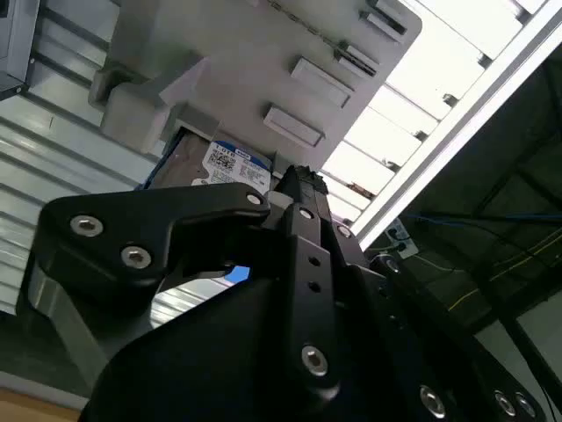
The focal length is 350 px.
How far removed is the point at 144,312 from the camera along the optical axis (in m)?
0.072

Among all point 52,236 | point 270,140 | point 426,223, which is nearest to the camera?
point 52,236

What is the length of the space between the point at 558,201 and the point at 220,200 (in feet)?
4.234

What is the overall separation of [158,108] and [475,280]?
1.591 meters

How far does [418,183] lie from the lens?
36.6 centimetres

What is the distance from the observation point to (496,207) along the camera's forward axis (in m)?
1.282

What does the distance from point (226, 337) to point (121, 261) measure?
2.5 centimetres

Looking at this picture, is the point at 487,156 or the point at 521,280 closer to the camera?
the point at 487,156

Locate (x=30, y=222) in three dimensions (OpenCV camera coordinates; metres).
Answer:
(-0.291, 0.016, 0.402)

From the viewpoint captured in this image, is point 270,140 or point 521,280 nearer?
point 270,140

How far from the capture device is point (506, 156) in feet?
3.954

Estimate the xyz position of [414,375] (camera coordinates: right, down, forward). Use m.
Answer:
(0.027, 0.034, 0.070)

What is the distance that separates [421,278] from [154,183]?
5.016ft

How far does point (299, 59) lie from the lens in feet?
0.967

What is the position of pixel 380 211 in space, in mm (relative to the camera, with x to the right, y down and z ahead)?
(112, 2, 387)

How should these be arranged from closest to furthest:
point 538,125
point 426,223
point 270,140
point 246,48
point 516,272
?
1. point 246,48
2. point 270,140
3. point 538,125
4. point 426,223
5. point 516,272

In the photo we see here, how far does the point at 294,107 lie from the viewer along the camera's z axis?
1.039 feet

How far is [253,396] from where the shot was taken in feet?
0.198

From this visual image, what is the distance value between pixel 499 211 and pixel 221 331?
4.841ft

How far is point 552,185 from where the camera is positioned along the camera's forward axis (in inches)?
48.12

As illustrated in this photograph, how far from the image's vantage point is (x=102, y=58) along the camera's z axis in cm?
30.4

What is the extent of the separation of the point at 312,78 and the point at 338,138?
0.064 m

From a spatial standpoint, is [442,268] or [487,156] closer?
[487,156]
